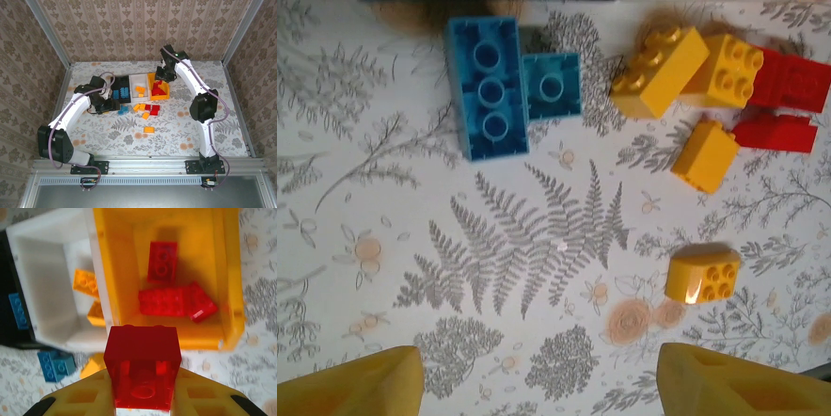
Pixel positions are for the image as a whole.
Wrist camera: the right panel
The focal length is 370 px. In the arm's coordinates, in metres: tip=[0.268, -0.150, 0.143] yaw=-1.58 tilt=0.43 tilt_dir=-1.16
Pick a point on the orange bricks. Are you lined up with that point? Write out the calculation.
Orange bricks: at (661, 58)
Spot straight below the gripper: (450, 229)
Gap right in the image ≈ 0.114 m
Gap up in the image ≈ 0.090 m
Image right, in the arm's axes = (cos(yaw), sin(yaw)) = (cos(-1.58), sin(-1.58)) = (-0.009, -1.000)
Image up, in the arm's axes = (-sin(yaw), cos(yaw)) = (1.000, -0.009)
Move = gap right × image right + gap up × image up = 0.114 × (-0.009, -1.000) + 0.090 × (1.000, -0.009) = (0.089, -0.115) m
Goal = tip + move = (0.268, -0.150) + (0.089, -0.115) = (0.357, -0.265) m
Length of the move = √(0.089² + (-0.115)²) = 0.145 m
Lined up (within 0.02 m)? 0.145 ≥ 0.02, so no
